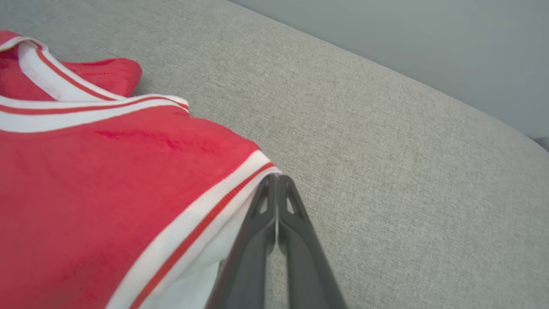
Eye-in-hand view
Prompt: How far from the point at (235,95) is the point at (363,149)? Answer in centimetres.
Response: 12 centimeters

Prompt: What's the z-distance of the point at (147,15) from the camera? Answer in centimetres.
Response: 22 centimeters

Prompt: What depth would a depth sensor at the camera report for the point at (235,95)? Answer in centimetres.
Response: 21 centimeters

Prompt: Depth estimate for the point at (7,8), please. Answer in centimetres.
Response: 20 centimeters

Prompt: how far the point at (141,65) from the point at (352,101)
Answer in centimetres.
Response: 18 centimeters

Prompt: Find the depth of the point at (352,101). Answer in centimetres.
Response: 23 centimeters

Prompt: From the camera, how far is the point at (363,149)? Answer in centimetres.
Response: 21 centimeters

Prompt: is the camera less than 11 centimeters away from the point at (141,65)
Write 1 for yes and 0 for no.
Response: 0

